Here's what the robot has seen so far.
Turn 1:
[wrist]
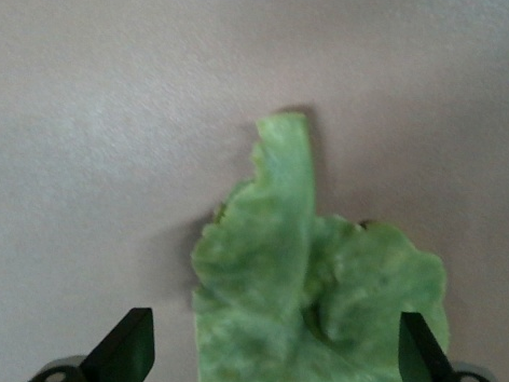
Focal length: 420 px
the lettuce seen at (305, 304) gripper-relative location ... 1.1 cm to the right, 1.1 cm up, 0.2 cm forward
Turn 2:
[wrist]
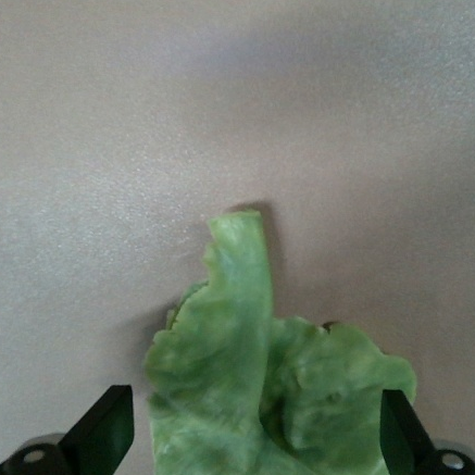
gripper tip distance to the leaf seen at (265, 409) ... 1.0 cm
